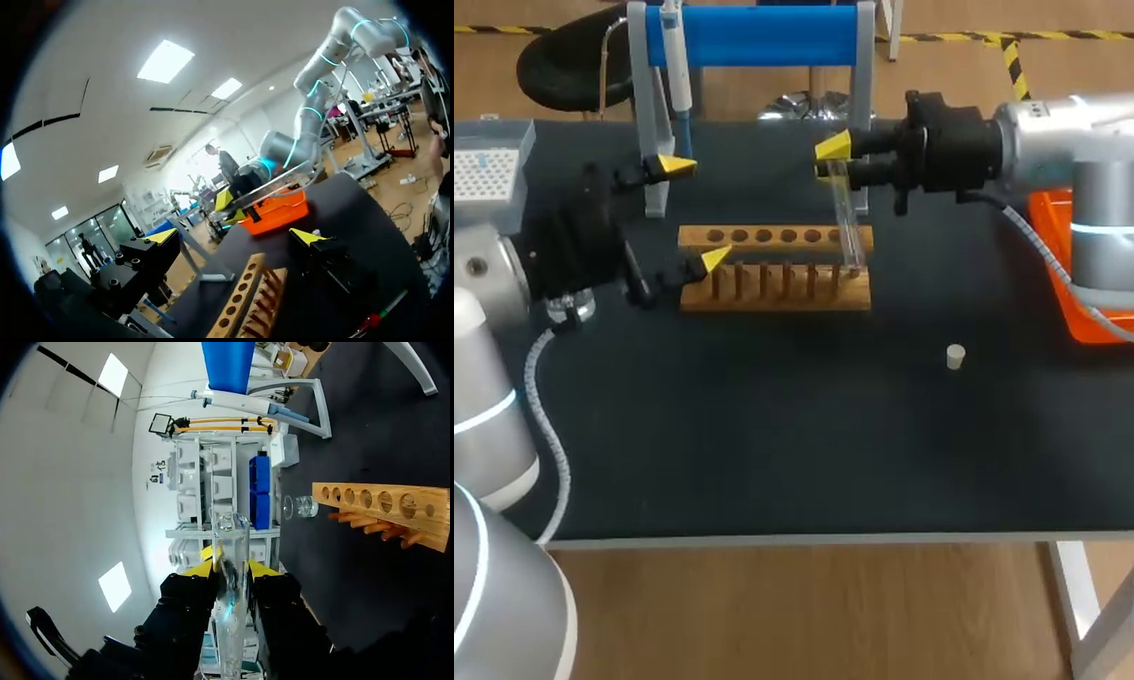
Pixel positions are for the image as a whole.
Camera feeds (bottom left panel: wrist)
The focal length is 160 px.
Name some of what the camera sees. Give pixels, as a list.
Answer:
- glass beaker [300, 507]

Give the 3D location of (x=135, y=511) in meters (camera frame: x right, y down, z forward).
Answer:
(-1.545, 0.024, 2.485)

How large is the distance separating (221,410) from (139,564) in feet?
9.744

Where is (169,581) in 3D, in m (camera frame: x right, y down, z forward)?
(-0.037, 0.047, 0.094)

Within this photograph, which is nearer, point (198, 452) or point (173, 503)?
point (198, 452)

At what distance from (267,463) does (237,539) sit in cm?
175.4

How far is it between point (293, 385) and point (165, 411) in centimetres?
259.1

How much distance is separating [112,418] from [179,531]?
190.8 centimetres

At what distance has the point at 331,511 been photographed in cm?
31.8

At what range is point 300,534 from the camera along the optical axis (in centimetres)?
50.3

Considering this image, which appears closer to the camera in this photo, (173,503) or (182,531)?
(182,531)

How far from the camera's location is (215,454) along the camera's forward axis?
66.60 inches

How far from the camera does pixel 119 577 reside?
1.857 meters

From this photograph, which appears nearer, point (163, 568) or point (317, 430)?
point (317, 430)

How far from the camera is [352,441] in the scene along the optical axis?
0.212m

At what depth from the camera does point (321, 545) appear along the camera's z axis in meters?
0.359

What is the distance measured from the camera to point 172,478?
2347 mm

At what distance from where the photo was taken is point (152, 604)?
2793 mm
